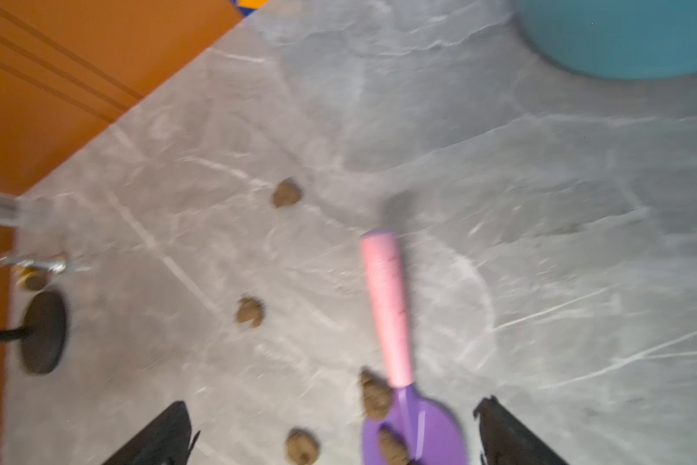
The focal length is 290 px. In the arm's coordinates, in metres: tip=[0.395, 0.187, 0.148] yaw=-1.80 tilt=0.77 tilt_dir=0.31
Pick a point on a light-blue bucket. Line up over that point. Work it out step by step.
Light-blue bucket: at (610, 37)
Where the gripper would land: (418, 356)
Offset right in the image ≈ 0.123 m
Offset up in the image ≈ 0.178 m
Image right, in the arm's axes = (cos(yaw), sin(yaw)) = (cos(-1.80), sin(-1.80)) = (-0.227, -0.974)
Image up, in the arm's axes = (-sin(yaw), cos(yaw)) = (0.974, -0.227)
Move = offset right × image right + offset up × image up = 0.123 × (-0.227, -0.974) + 0.178 × (0.974, -0.227) = (0.145, -0.160) m
Goal = tip + move = (0.395, 0.187) + (0.145, -0.160) = (0.540, 0.027) m
Distance to move = √(0.145² + (-0.160)²) = 0.216 m
Lined up to begin with (within 0.02 m)? 0.216 ≥ 0.02, so no
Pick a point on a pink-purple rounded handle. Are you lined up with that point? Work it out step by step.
Pink-purple rounded handle: at (379, 245)
Where the gripper would land: (418, 356)
Offset right in the image ≈ -0.015 m
Offset up in the image ≈ 0.073 m
Image right, in the arm's axes = (cos(yaw), sin(yaw)) = (cos(-1.80), sin(-1.80)) = (-0.227, -0.974)
Image up, in the arm's axes = (-sin(yaw), cos(yaw)) = (0.974, -0.227)
Move = offset right × image right + offset up × image up = -0.015 × (-0.227, -0.974) + 0.073 × (0.974, -0.227) = (0.075, -0.002) m
Goal = tip + move = (0.395, 0.187) + (0.075, -0.002) = (0.470, 0.185) m
Distance to move = √(0.075² + (-0.002)²) = 0.075 m
Lined up (within 0.02 m)? 0.075 ≥ 0.02, so no
